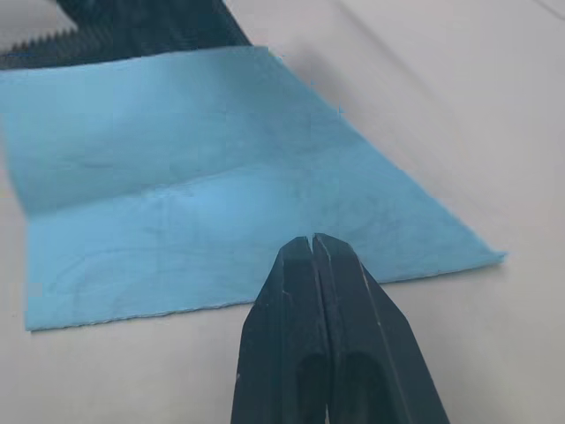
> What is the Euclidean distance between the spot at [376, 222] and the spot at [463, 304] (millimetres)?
33 mm.
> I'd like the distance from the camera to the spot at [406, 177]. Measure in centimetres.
12.0 cm.
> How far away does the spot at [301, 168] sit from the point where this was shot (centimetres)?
11.7 cm.
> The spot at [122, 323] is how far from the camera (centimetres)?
8.8 cm.
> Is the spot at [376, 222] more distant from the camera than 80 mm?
Yes.
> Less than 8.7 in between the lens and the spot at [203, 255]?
Yes.
